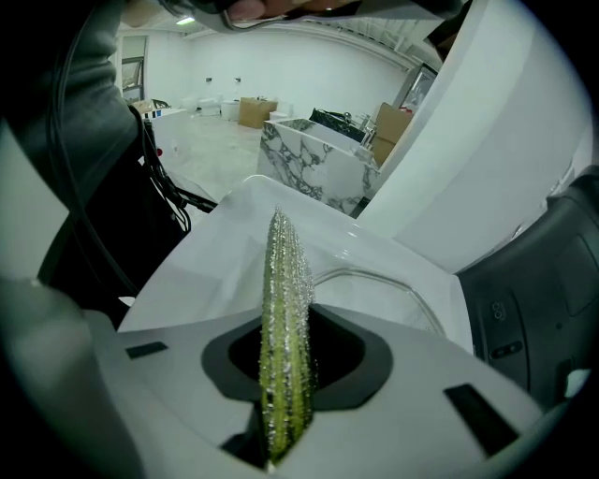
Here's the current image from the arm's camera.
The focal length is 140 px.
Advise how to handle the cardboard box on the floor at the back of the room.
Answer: Lift it with support from underneath.
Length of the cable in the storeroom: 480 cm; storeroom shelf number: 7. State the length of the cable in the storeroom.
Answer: 480 cm
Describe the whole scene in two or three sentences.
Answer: A fisheye view looks past a grey gripper toward a glossy white surface, with a glittery yellow-green item standing upright in the middle. Behind it is a bright white room with a marble-patterned block and cardboard boxes. Dark clothing and cables are on the left, and a black case-like object is on the right.
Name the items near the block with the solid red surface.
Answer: That block is actually white with dark marble-like veins, and cardboard boxes are near it.
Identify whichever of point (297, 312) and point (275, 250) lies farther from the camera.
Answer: point (275, 250)
